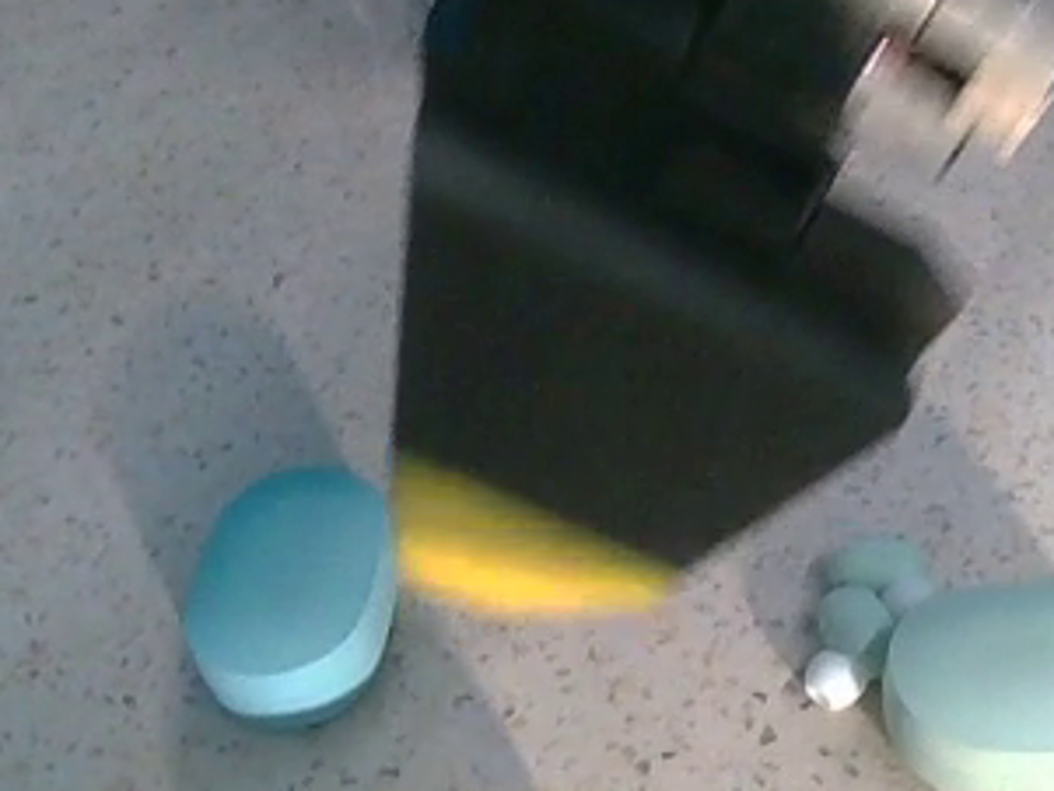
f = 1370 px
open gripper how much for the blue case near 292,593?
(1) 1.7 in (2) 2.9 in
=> 1
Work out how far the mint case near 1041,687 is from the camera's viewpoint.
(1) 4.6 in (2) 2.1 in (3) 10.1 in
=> 3
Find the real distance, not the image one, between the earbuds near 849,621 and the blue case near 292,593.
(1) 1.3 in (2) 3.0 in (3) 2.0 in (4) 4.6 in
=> 4
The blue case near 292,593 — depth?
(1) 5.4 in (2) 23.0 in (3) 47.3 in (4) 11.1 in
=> 4
